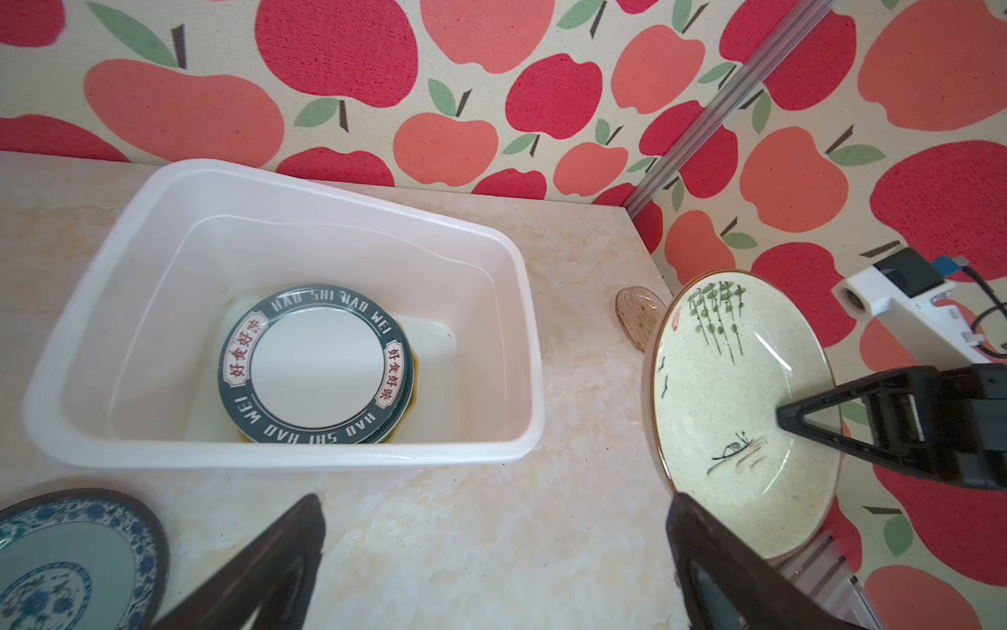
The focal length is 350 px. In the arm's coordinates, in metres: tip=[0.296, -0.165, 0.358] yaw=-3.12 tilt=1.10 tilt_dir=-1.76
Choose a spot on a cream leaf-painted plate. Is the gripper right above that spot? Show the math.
Cream leaf-painted plate: pixel (736, 355)
Spot straight below the gripper: (366, 550)
Offset right in the image ~ 0.227 m
Offset up in the image ~ 0.112 m
Image right, in the arm's axes = (cos(yaw), sin(yaw)) = (cos(-3.12), sin(-3.12)) = (-1.000, -0.022)
Image up, in the arm's axes = (-sin(yaw), cos(yaw)) = (0.022, -1.000)
Move = offset right * image right + offset up * image up = 0.227 * (-1.000, -0.022) + 0.112 * (0.022, -1.000) = (-0.225, -0.117) m
Target = tip + move = (0.296, -0.165) + (-0.225, -0.117) = (0.071, -0.282) m
Length of the move = sqrt((-0.225)**2 + (-0.117)**2) = 0.254 m
Lined up (within 0.02 m)? 0.254 >= 0.02, so no
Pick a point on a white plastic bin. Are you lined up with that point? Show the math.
White plastic bin: pixel (225, 232)
Spot straight below the gripper: (366, 550)
Offset right in the image ~ -0.187 m
Offset up in the image ~ 0.239 m
Image right, in the arm's axes = (cos(yaw), sin(yaw)) = (cos(-3.12), sin(-3.12)) = (-1.000, -0.022)
Image up, in the arm's axes = (-sin(yaw), cos(yaw)) = (0.022, -1.000)
Move = offset right * image right + offset up * image up = -0.187 * (-1.000, -0.022) + 0.239 * (0.022, -1.000) = (0.192, -0.235) m
Target = tip + move = (0.296, -0.165) + (0.192, -0.235) = (0.488, -0.400) m
Length of the move = sqrt(0.192**2 + (-0.235)**2) = 0.303 m
Lined up (within 0.02 m)? 0.303 >= 0.02, so no
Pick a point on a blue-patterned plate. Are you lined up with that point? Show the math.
Blue-patterned plate: pixel (82, 541)
Spot straight below the gripper: (366, 550)
Offset right in the image ~ -0.226 m
Offset up in the image ~ 0.006 m
Image right, in the arm's axes = (cos(yaw), sin(yaw)) = (cos(-3.12), sin(-3.12)) = (-1.000, -0.022)
Image up, in the arm's axes = (-sin(yaw), cos(yaw)) = (0.022, -1.000)
Move = offset right * image right + offset up * image up = -0.226 * (-1.000, -0.022) + 0.006 * (0.022, -1.000) = (0.226, -0.001) m
Target = tip + move = (0.296, -0.165) + (0.226, -0.001) = (0.522, -0.166) m
Length of the move = sqrt(0.226**2 + (-0.001)**2) = 0.226 m
Lined up (within 0.02 m)? 0.226 >= 0.02, so no
